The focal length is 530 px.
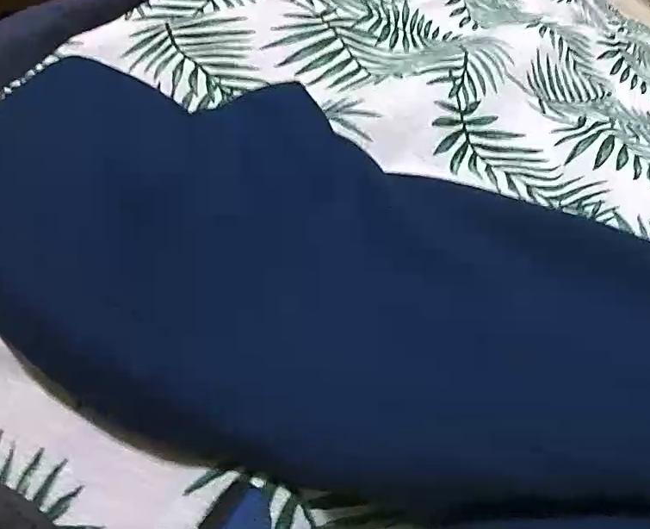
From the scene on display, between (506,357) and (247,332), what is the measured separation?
0.073m

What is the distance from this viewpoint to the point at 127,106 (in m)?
0.228

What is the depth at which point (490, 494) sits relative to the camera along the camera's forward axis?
0.389 feet

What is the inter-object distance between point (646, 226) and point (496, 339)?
5.87 inches

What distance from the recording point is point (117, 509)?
0.401 feet

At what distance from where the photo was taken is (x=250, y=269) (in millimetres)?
162

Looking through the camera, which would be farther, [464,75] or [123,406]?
[464,75]

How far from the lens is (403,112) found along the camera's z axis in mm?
262

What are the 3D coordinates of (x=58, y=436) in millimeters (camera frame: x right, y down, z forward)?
(-80, 44, 134)

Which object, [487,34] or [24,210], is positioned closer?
[24,210]

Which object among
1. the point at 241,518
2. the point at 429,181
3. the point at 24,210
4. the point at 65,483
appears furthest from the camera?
the point at 429,181

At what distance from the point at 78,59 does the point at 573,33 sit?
1.341 feet

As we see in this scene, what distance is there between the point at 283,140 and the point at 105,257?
82mm

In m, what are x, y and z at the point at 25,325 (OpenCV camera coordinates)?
(-0.097, 0.015, 0.149)

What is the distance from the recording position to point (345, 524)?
126 millimetres

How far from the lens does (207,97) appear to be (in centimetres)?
25.6

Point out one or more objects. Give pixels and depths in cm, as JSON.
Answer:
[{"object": "bedspread", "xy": [554, 56], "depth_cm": 36.9}]

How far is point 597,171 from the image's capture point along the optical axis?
260 mm
